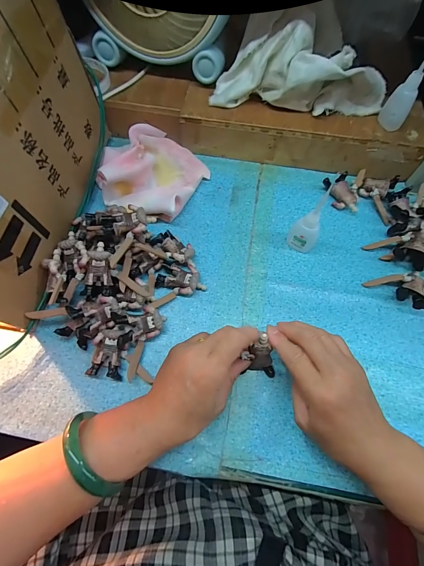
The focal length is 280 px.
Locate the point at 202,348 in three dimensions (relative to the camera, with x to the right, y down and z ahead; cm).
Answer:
(-0.9, 5.8, 25.1)

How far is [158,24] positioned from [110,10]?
0.064 meters

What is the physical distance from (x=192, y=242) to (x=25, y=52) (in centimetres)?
24.5

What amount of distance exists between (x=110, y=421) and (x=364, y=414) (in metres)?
0.225

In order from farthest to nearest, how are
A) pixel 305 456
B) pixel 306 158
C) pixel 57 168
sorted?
pixel 306 158
pixel 57 168
pixel 305 456

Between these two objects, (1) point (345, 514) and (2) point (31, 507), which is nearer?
(2) point (31, 507)

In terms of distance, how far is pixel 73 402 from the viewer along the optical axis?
0.299 m

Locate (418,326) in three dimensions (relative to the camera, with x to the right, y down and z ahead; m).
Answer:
(0.249, 0.052, 0.337)

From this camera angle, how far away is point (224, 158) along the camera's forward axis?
17.34 inches

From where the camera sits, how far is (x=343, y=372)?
9.72 inches

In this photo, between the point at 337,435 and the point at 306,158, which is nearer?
the point at 337,435

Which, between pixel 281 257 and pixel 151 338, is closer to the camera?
pixel 151 338

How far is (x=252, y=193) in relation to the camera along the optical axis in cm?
41.0

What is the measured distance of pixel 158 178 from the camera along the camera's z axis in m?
0.403

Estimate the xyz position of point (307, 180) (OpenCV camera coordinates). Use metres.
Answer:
(0.144, -0.155, 0.422)

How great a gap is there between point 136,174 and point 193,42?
19.4 centimetres

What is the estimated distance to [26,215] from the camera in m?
0.285

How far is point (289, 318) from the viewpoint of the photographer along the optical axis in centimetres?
33.8

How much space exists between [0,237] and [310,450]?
14.34 inches

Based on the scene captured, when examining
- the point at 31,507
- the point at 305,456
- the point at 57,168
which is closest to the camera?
the point at 31,507

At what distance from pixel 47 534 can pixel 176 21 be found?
0.551 m

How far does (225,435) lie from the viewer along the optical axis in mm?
287

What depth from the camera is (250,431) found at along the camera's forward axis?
0.951ft
